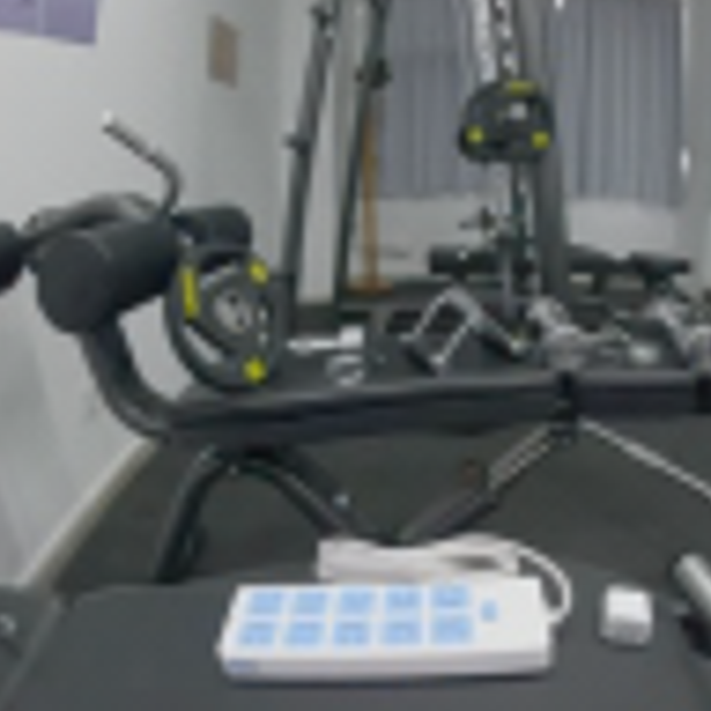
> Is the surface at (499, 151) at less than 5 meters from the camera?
yes
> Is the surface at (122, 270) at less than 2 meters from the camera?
yes
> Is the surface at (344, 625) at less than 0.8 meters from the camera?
yes
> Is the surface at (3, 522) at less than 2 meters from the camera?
yes
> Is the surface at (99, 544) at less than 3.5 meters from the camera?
yes
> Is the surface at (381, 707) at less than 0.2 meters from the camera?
no
